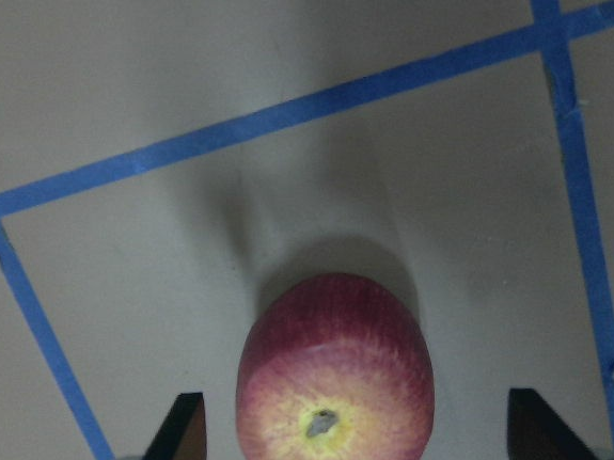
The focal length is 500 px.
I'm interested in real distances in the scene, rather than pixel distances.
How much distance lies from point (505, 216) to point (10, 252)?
20.5 centimetres

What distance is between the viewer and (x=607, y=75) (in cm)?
18.2

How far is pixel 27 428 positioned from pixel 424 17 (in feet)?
0.821

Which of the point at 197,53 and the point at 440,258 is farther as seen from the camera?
the point at 440,258

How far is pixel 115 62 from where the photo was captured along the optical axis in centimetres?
19.1

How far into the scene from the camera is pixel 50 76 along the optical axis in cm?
19.4

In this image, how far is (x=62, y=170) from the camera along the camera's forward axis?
8.10 inches

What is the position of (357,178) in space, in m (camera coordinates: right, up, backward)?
(0.020, 0.021, -0.203)

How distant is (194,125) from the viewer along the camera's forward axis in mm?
196

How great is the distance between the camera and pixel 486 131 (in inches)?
7.61

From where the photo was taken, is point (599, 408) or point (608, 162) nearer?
point (608, 162)

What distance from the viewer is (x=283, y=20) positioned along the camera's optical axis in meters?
0.185

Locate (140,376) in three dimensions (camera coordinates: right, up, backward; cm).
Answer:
(-7.5, -6.6, -22.9)

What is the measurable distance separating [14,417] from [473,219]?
0.741ft

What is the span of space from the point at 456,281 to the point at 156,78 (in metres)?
0.146

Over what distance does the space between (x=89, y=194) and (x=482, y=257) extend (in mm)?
162

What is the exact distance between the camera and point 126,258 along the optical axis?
8.36 inches

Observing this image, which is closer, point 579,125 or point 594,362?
point 579,125

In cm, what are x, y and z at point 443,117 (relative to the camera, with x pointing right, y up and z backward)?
(5.3, 4.4, -19.3)

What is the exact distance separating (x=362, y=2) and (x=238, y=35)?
0.156ft

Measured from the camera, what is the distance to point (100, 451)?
241 millimetres
